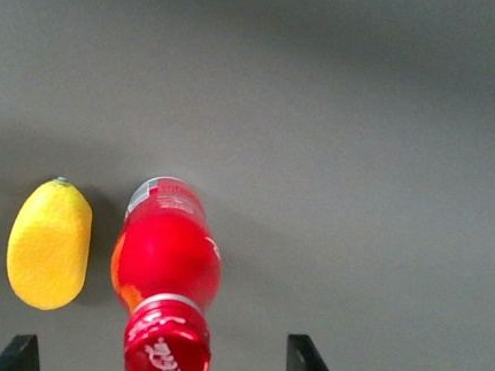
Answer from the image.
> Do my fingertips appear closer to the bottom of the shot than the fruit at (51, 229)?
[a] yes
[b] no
[a] yes
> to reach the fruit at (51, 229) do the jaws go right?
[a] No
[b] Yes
[a] No
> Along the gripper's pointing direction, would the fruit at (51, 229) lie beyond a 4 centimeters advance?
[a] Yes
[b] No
[a] Yes
